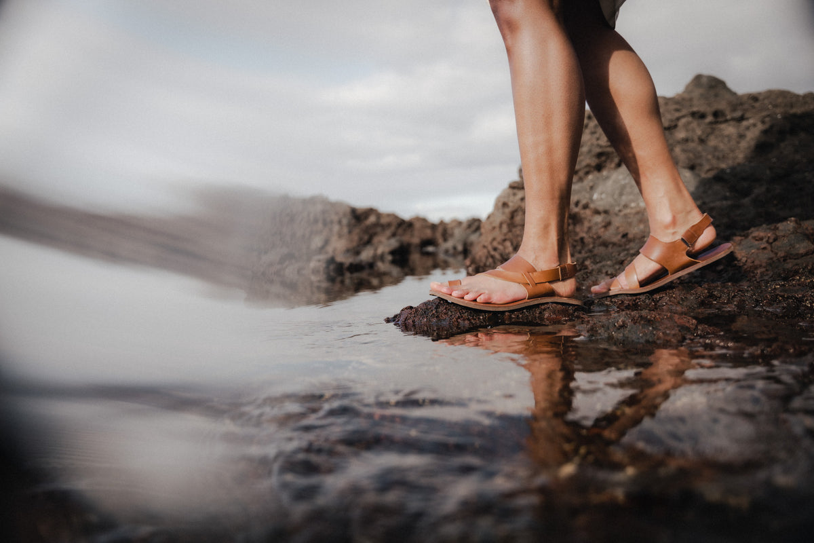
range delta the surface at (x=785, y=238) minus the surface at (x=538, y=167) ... 9 inches
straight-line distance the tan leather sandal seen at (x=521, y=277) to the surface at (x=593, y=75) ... 17 inches
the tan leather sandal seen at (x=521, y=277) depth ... 38 inches
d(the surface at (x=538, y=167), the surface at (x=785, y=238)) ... 24 inches
